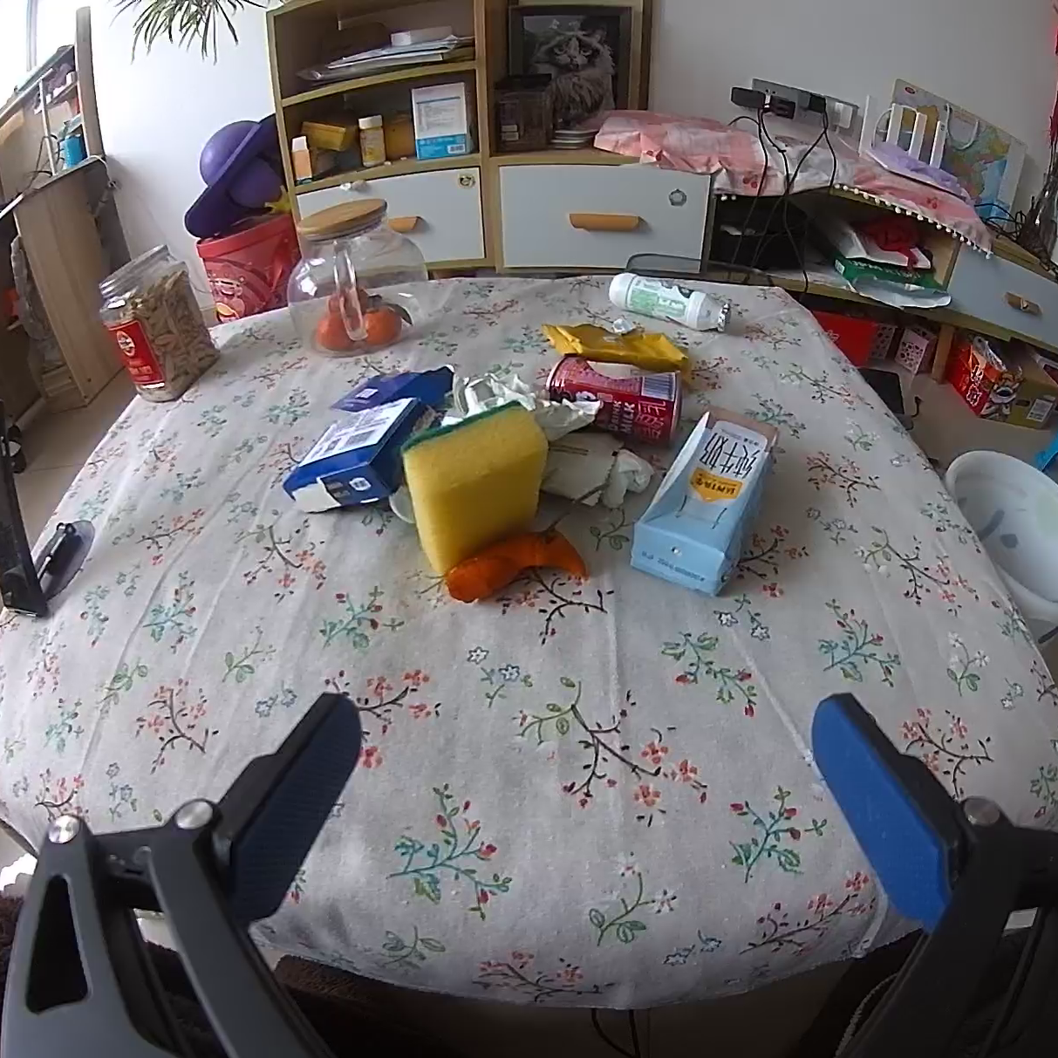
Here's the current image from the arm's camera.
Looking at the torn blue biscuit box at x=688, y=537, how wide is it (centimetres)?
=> 5.1 centimetres
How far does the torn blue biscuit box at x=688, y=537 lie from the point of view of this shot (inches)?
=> 10.0 inches
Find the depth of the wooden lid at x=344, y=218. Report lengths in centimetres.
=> 35.9 centimetres
